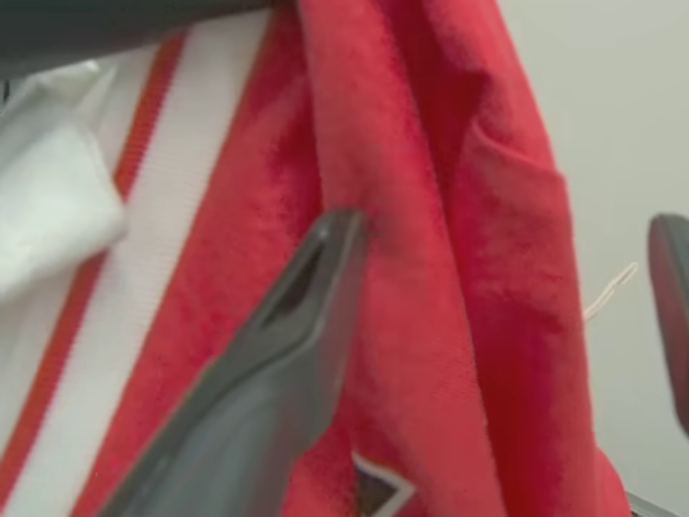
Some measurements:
Q1. Please tell me the depth of the point at <461, 162> as seen from the camera.
A1. 93 millimetres

Q2. Is the distance from the camera to the point at <190, 229> greater than the distance to the point at <673, 494>? Write 1 for yes and 0 for no.
A2. 0

Q3. Tell me how far it is between the point at <461, 162> and the point at <673, 494>.
A3. 709 millimetres

